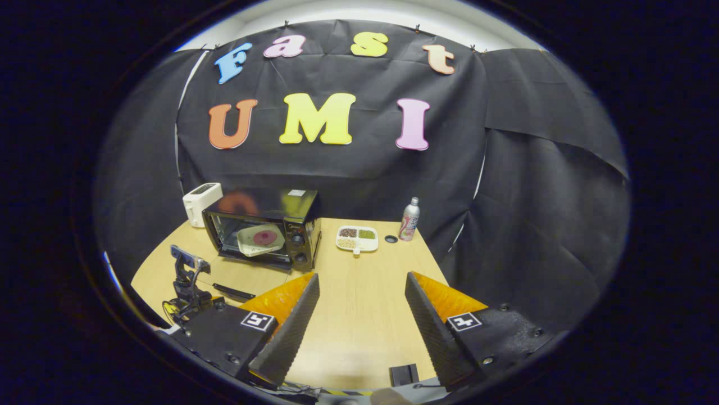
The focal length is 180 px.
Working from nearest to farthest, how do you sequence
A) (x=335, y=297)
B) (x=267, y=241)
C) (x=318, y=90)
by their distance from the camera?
(x=335, y=297) → (x=267, y=241) → (x=318, y=90)

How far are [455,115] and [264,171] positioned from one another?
99.2 cm

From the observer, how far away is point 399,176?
31.93 inches

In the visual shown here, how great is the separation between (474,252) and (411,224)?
1.618 feet

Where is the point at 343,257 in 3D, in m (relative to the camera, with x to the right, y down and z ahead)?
(-0.057, 0.190, 0.573)

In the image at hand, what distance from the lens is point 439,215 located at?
35.20 inches

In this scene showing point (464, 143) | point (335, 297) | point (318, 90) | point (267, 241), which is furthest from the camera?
point (464, 143)

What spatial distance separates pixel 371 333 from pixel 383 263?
0.912 feet

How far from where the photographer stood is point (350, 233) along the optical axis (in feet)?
2.270

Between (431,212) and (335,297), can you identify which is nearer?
(335,297)

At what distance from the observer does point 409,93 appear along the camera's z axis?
654mm

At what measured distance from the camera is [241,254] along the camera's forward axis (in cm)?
45.1

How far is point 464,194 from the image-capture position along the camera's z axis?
0.846 meters

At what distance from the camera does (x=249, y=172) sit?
757mm

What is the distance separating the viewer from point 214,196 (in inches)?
24.40

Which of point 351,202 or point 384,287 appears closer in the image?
point 384,287

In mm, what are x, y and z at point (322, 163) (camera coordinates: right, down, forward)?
(-174, -218, 776)

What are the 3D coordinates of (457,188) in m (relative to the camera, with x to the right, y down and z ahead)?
(0.503, -0.106, 0.833)

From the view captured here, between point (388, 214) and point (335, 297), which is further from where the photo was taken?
point (388, 214)

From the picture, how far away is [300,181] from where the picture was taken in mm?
801

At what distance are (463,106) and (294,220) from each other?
954 mm

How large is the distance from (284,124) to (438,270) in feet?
3.010

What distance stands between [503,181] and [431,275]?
0.598 metres
